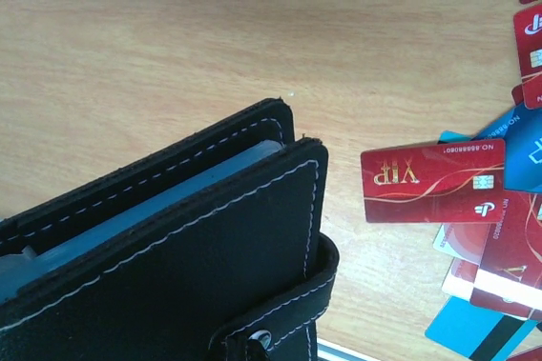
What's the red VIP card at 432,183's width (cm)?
Around 5.2cm across.
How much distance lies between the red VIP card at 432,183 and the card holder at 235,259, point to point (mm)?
Roughly 222mm.
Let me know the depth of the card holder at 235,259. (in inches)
About 3.0in.
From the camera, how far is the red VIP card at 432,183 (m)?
Roughly 0.251m.
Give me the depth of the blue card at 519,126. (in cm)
That's 22.0cm.
